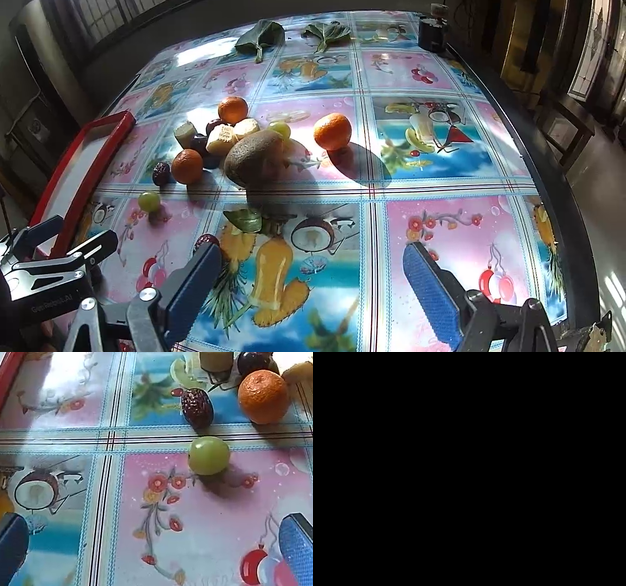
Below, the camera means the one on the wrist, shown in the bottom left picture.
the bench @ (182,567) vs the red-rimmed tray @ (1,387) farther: the red-rimmed tray
